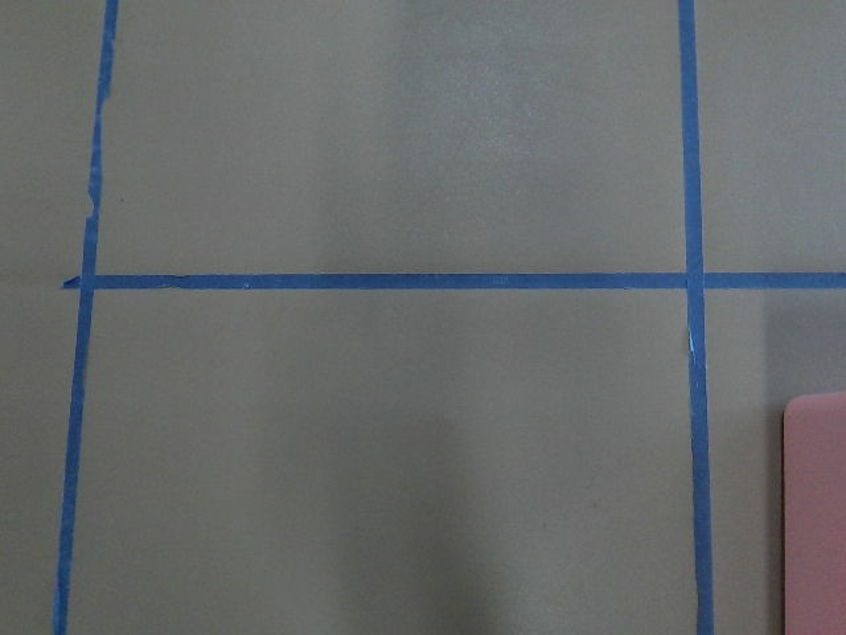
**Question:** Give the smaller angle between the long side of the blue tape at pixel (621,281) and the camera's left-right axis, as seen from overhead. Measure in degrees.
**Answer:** 1

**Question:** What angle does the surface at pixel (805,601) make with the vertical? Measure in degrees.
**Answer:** 4

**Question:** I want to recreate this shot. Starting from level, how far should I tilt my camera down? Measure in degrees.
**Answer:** 82

